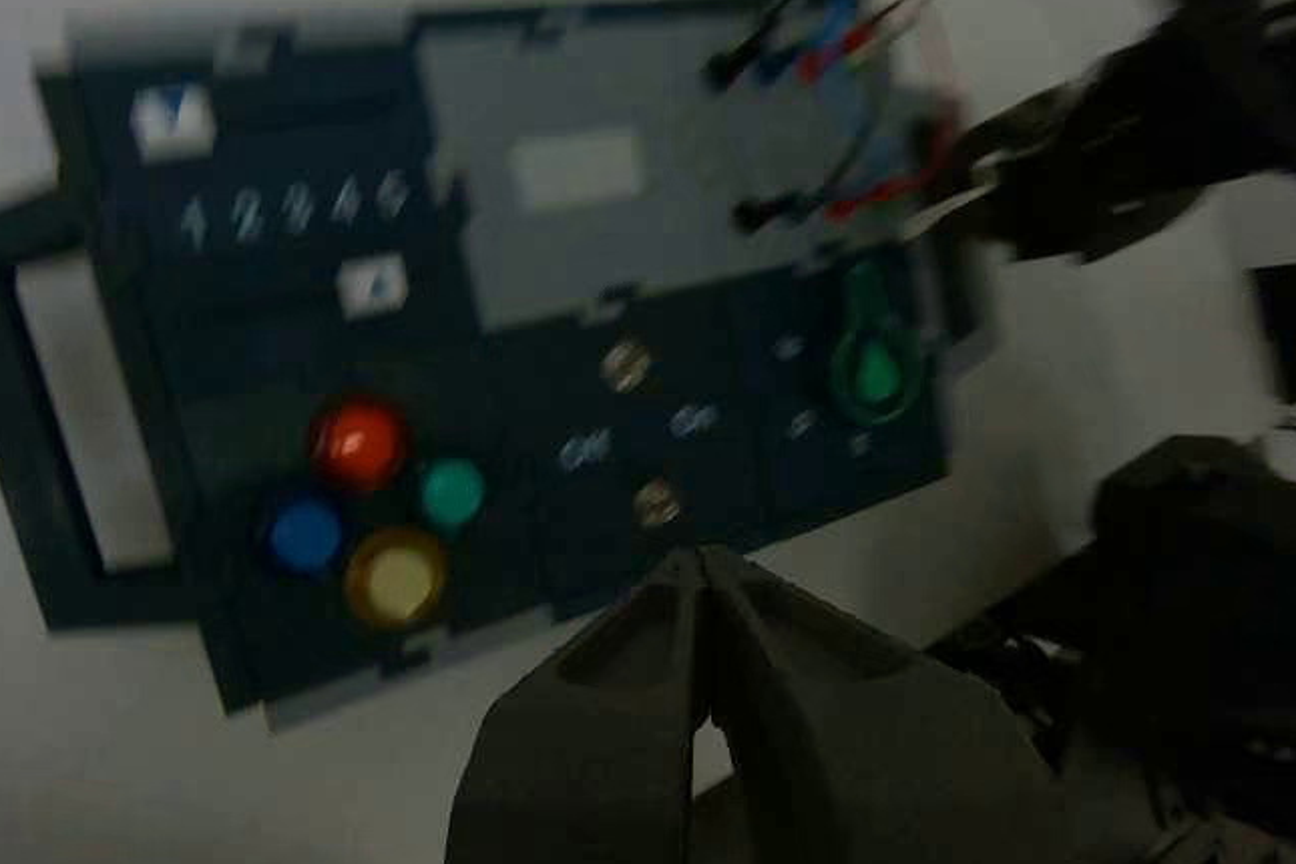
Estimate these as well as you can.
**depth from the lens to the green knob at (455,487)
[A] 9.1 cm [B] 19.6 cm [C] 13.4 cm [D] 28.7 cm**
[D] 28.7 cm

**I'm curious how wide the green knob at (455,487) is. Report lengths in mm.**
21 mm

